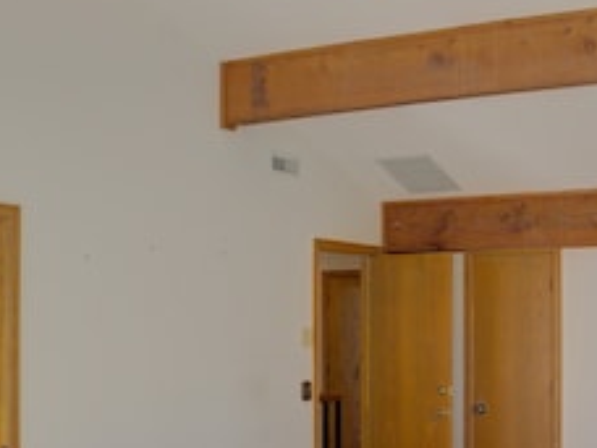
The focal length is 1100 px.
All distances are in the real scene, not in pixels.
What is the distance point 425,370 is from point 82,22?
326 cm

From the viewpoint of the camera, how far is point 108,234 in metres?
5.79

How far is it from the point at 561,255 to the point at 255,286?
2.20m

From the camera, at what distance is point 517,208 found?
24.8 feet

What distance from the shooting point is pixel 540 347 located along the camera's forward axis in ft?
24.5

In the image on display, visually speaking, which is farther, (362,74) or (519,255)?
(519,255)

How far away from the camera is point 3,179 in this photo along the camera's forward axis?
17.4 ft

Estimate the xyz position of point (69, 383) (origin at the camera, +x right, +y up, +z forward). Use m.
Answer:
(-1.11, -0.79, 5.52)

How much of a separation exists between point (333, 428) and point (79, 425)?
15.6 ft

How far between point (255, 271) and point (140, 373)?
112cm

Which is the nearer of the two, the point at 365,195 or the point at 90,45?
the point at 90,45

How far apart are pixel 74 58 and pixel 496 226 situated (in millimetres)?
3244

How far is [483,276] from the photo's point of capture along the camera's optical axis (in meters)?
7.74

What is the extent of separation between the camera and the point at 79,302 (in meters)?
5.61

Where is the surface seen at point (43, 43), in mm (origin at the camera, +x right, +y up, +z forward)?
(-1199, 851, 5545)

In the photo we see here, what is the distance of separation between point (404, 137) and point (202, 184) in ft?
4.76

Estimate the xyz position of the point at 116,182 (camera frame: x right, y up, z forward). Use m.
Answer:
(-0.92, 0.21, 5.85)

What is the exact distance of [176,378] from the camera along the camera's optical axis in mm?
6100

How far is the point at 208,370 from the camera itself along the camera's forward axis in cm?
631

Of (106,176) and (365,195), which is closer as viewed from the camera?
(106,176)

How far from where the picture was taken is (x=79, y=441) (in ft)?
18.2
